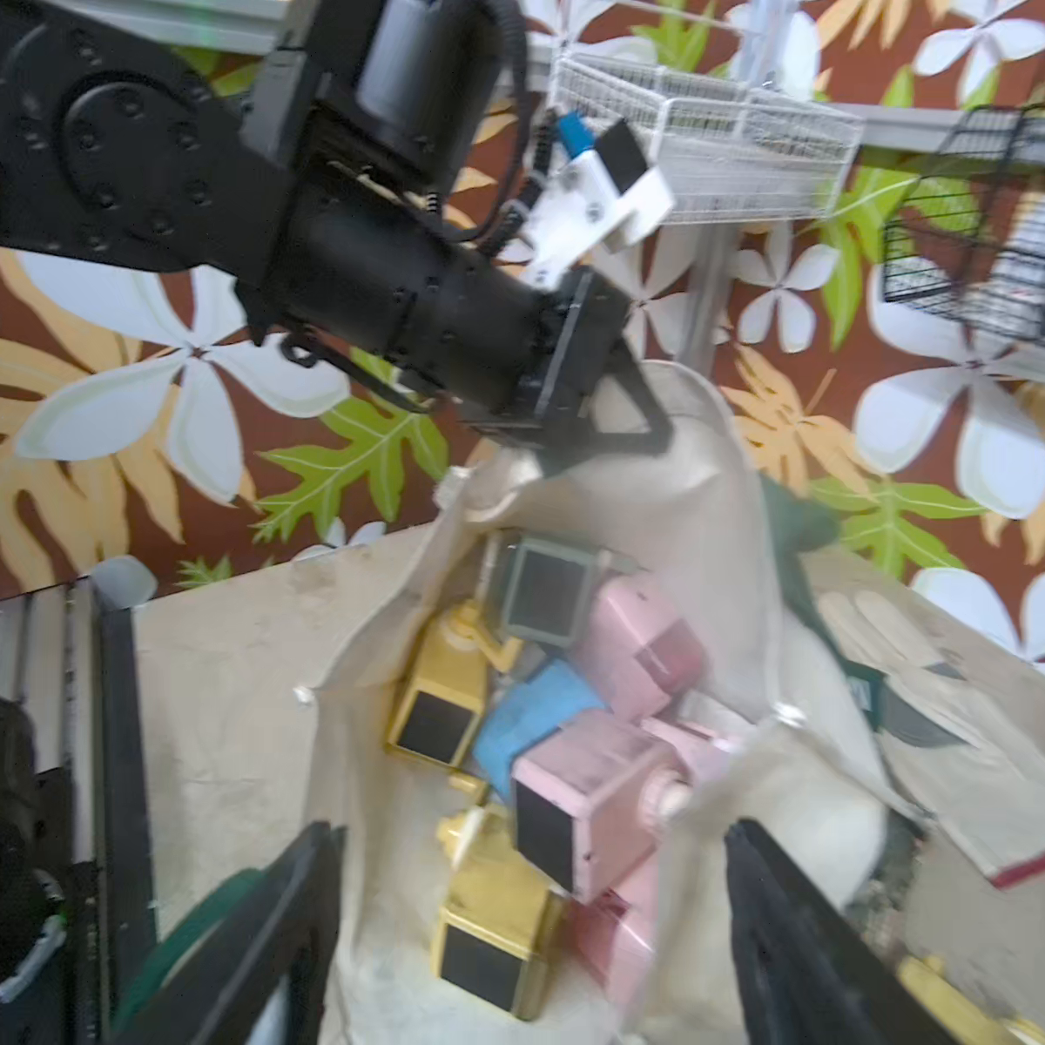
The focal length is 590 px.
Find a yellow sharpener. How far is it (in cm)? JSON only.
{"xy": [501, 908], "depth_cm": 29.1}
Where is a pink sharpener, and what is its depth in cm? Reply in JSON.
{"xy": [640, 658], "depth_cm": 36.6}
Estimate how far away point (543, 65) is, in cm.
50.7
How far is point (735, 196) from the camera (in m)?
0.51
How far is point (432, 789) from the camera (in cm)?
37.9
